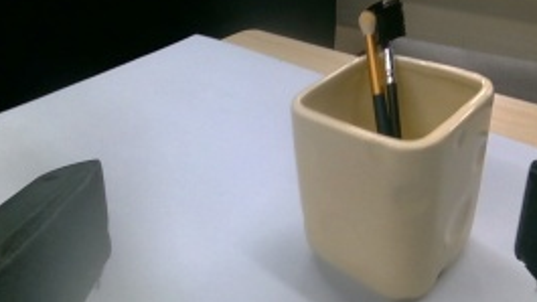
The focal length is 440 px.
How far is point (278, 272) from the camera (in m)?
0.276
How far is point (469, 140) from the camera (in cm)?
20.6
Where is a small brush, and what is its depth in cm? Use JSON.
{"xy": [367, 21], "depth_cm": 25.4}
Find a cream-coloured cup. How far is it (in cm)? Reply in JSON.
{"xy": [388, 189], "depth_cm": 19.8}
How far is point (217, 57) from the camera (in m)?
0.584
